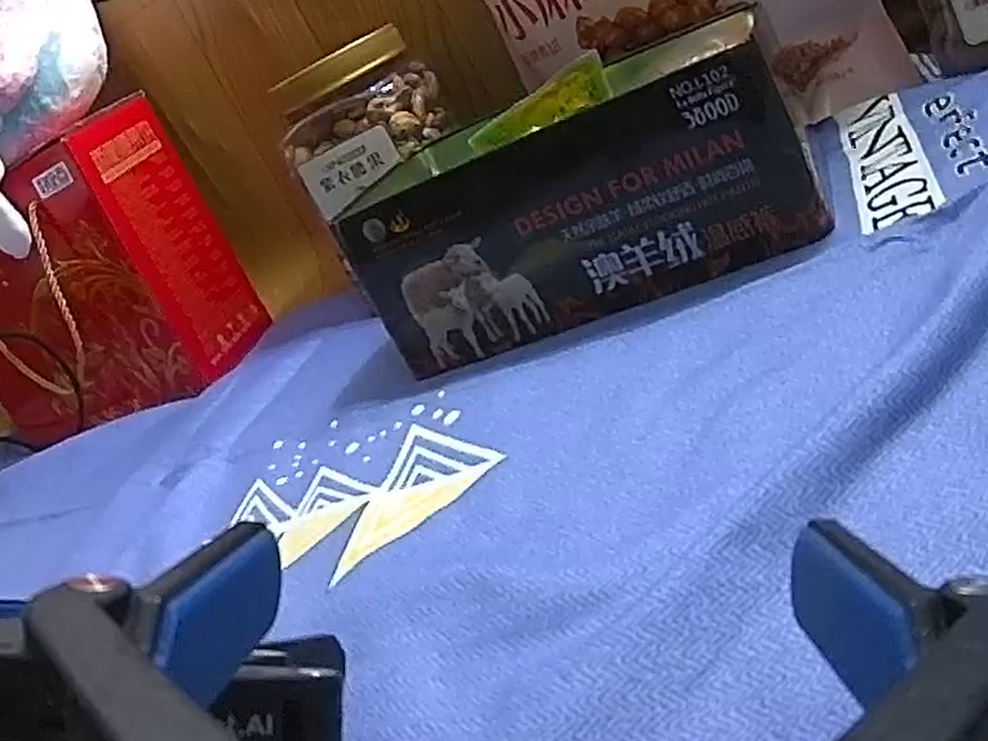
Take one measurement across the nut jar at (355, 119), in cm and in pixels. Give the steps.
True span ≈ 10.7 cm
Opposite edges: (289, 163), (432, 70)
Span in the image = sqrt((432 - 289)^2 + (163 - 70)^2) = 171 px
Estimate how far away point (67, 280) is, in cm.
59.8
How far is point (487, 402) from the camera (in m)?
0.391
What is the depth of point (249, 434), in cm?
49.3
